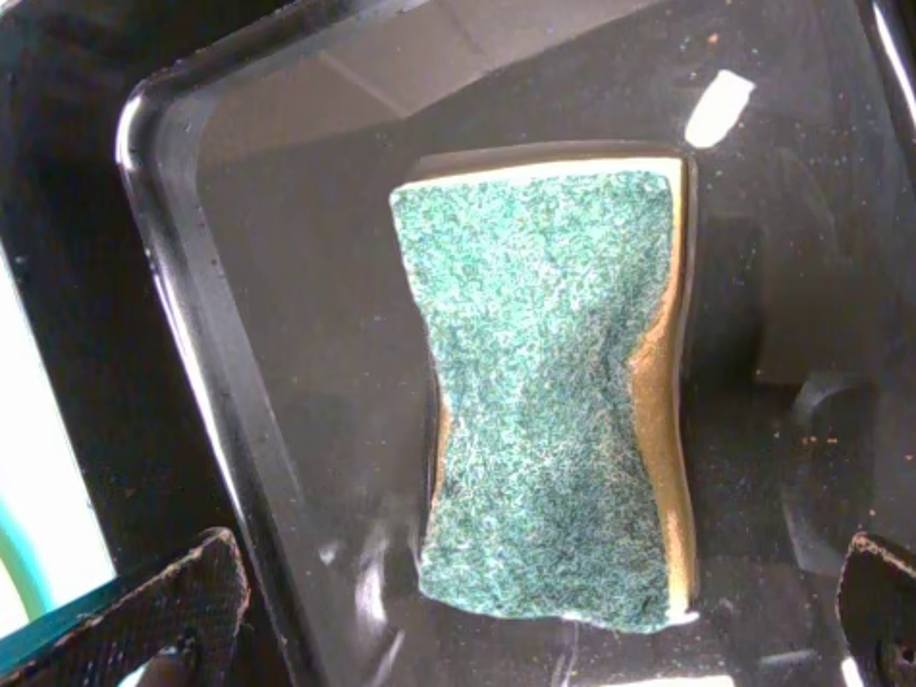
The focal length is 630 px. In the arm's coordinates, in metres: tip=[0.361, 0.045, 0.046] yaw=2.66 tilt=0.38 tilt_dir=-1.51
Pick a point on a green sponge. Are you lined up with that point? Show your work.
Green sponge: pixel (554, 386)
Spot straight below the gripper: (566, 502)
Gap right in the image ≈ -0.003 m
Gap up in the image ≈ 0.022 m
Image right, in the arm's axes = (cos(yaw), sin(yaw)) = (cos(2.66), sin(2.66)) = (-0.886, 0.463)
Image up, in the arm's axes = (-sin(yaw), cos(yaw)) = (-0.463, -0.886)
Move = gap right × image right + gap up × image up = -0.003 × (-0.886, 0.463) + 0.022 × (-0.463, -0.886) = (-0.008, -0.021) m
Target = tip + move = (0.361, 0.045) + (-0.008, -0.021) = (0.353, 0.024) m
Distance to move = √((-0.008)² + (-0.021)²) = 0.022 m
Lined up (within 0.02 m)? 0.022 ≥ 0.02, so no
